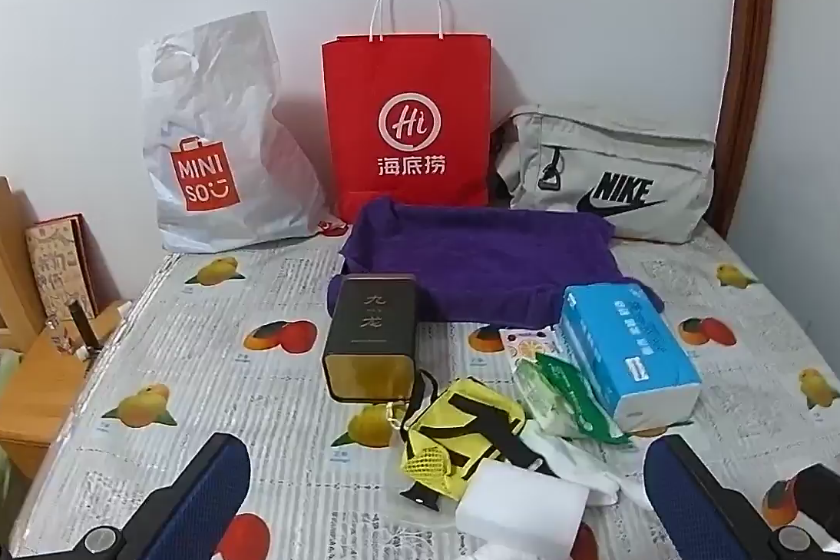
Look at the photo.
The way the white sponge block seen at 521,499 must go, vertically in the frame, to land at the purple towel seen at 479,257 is up.
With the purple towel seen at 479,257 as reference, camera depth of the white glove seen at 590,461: closer.
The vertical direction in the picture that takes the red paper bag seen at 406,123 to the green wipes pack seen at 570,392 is down.
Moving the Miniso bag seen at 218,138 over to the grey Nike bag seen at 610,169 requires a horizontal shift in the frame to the right.
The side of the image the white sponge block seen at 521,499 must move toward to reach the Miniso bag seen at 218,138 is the left.
